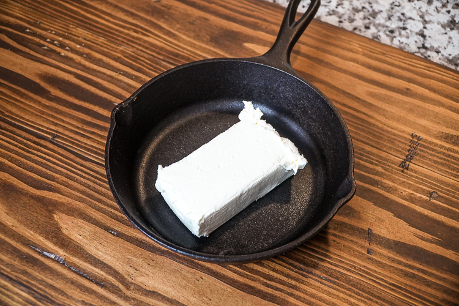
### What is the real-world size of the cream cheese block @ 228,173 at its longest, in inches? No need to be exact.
4

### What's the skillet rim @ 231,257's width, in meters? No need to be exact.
0.18

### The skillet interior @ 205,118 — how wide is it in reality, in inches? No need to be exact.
7

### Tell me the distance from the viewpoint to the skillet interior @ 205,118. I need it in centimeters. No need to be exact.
49

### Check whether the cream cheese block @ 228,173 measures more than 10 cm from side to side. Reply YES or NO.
NO

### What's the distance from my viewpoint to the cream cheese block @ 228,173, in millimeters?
412

